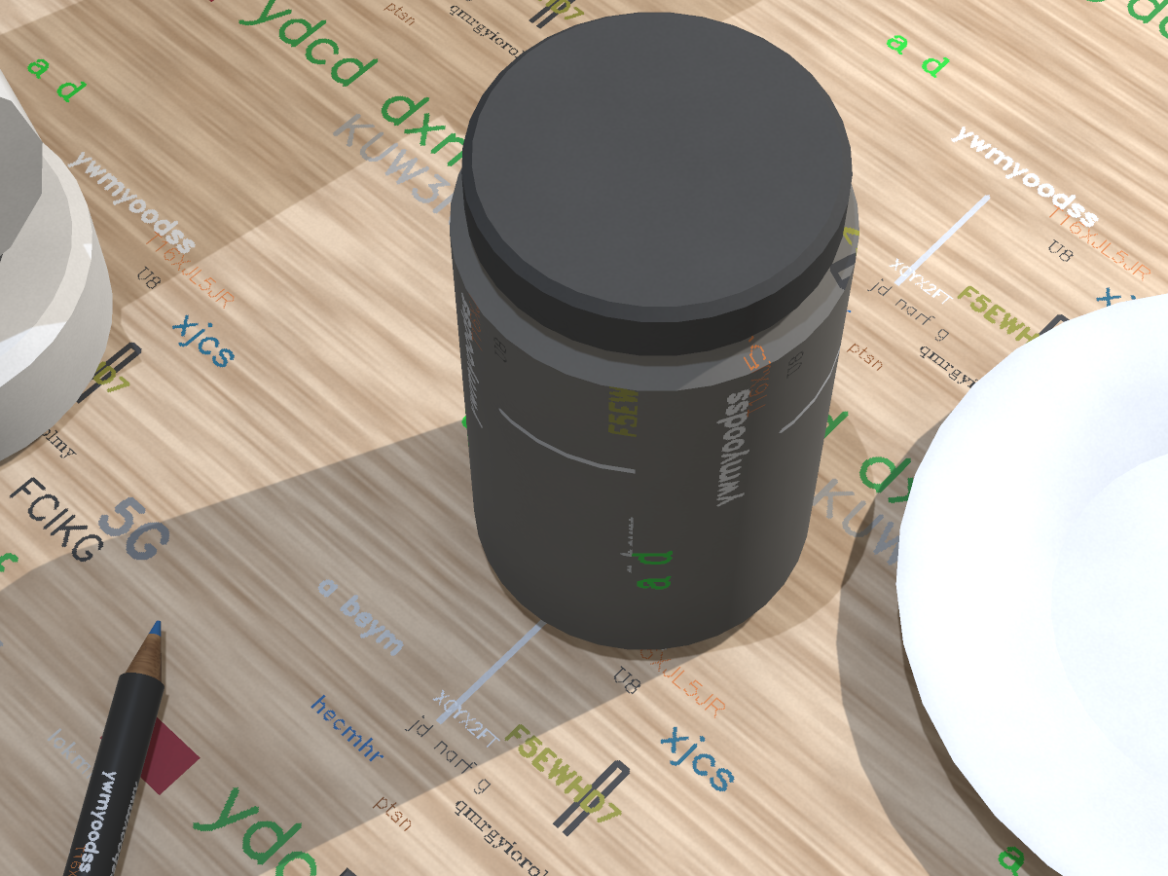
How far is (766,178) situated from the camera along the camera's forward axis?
415mm

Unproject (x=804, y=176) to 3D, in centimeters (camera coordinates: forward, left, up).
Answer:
(41.5, -4.1, 4.8)

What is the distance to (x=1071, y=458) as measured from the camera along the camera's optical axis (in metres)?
0.53

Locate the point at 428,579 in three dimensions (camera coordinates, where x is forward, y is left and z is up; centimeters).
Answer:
(52.5, 3.6, -3.3)

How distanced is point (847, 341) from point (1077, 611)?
9.1cm

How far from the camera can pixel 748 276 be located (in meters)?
0.40

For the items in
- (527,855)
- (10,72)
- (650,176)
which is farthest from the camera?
(10,72)

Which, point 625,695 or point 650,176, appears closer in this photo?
point 650,176

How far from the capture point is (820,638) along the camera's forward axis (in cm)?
51.8

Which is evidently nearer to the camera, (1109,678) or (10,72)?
(1109,678)

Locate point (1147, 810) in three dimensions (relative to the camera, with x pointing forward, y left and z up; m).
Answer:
(0.487, -0.122, -0.081)

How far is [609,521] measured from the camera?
460 millimetres

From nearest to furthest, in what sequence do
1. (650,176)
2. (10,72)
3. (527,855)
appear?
(650,176)
(527,855)
(10,72)

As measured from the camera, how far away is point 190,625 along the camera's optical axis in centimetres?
51.9

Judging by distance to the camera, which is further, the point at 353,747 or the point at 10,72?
the point at 10,72

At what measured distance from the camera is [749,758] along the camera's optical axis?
50.2cm

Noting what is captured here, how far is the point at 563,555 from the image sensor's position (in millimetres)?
480

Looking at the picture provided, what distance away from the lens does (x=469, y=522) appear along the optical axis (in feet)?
1.75

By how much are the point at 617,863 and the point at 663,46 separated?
178mm

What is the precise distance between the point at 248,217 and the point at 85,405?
6.7cm

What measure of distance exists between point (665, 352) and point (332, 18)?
242mm

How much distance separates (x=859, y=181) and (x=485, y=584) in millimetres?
151

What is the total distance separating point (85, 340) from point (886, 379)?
7.67 inches
